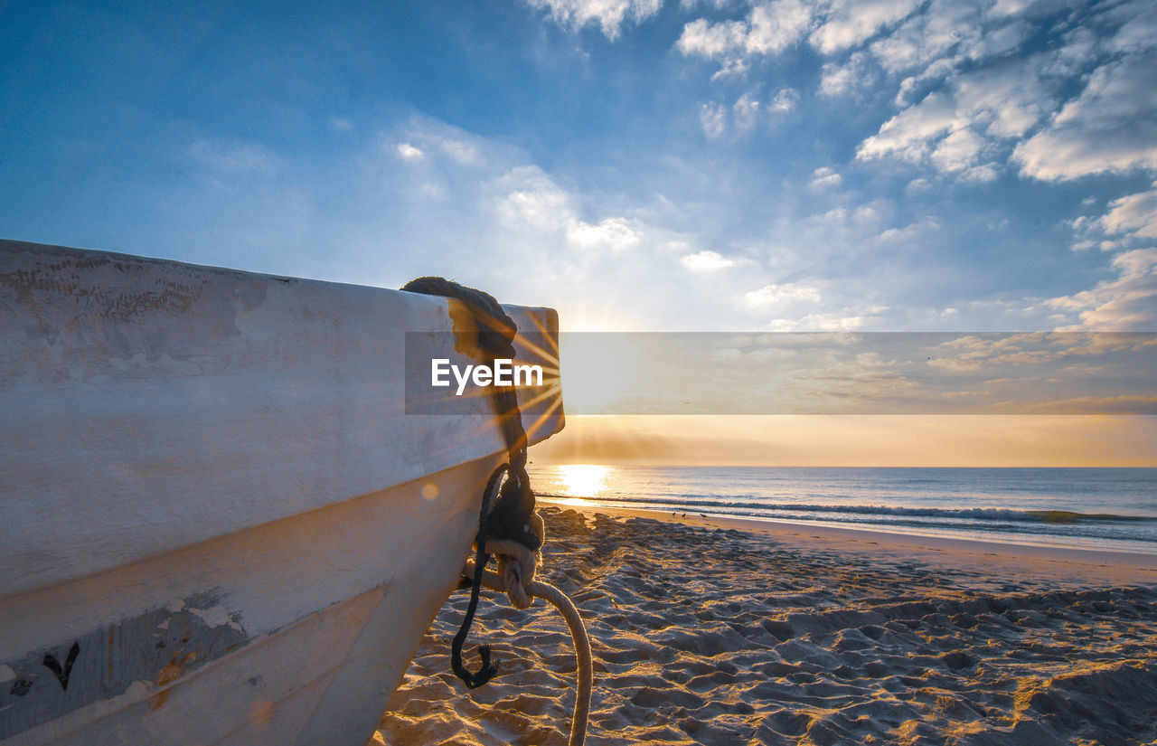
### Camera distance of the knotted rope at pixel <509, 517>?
1014 mm

